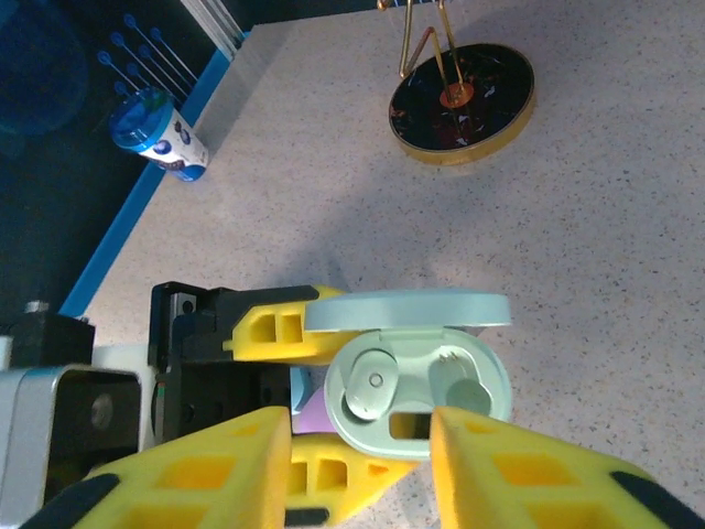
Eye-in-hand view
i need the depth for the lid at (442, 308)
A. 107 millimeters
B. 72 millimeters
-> A.
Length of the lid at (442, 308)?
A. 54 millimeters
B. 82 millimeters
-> A.
